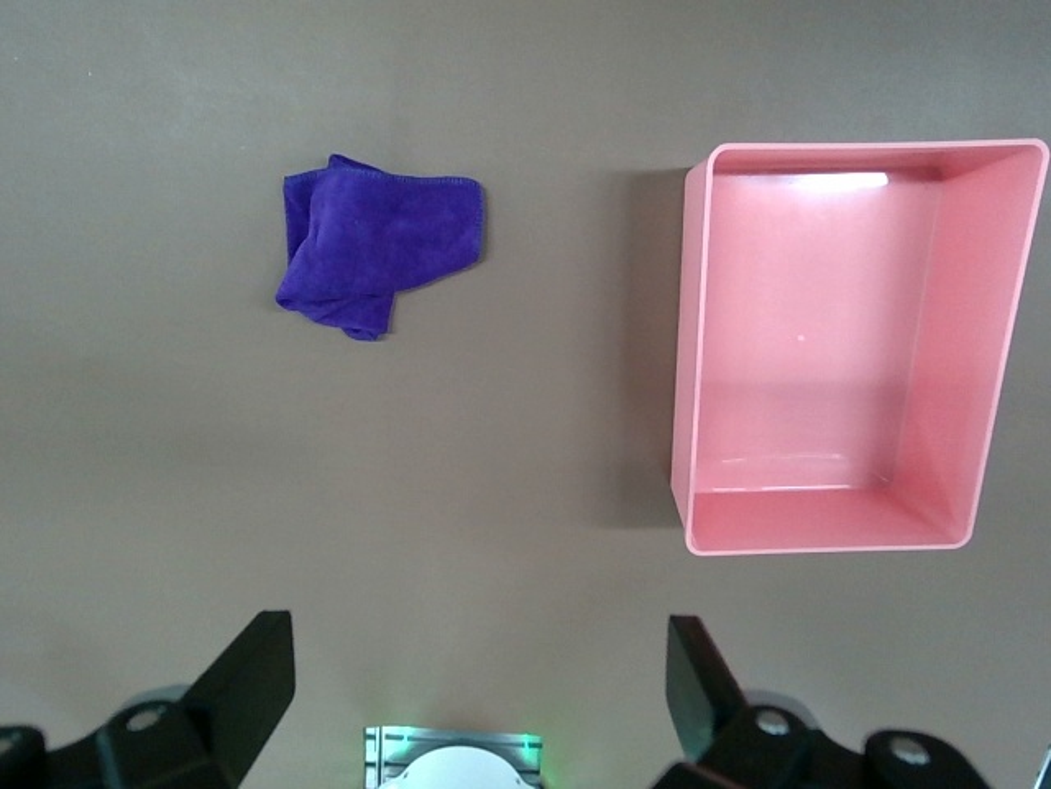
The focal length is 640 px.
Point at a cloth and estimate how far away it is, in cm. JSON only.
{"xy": [375, 240], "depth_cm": 51.9}
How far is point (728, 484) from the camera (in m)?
0.615
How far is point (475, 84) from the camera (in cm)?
51.5
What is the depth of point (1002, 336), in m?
0.477
